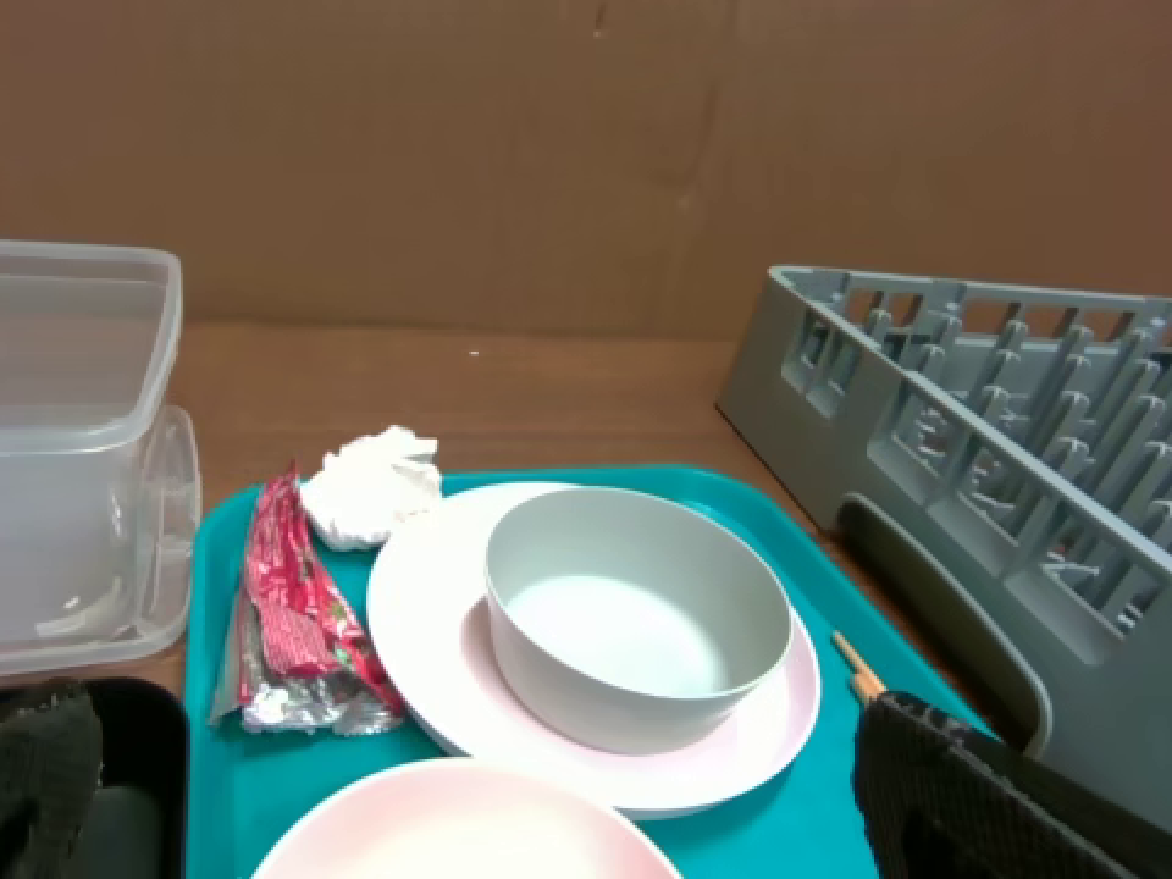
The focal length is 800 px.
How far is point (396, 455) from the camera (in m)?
0.384
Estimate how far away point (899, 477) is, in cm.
40.3
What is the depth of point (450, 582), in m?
0.350
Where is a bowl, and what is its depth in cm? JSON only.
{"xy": [638, 599], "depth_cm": 36.3}
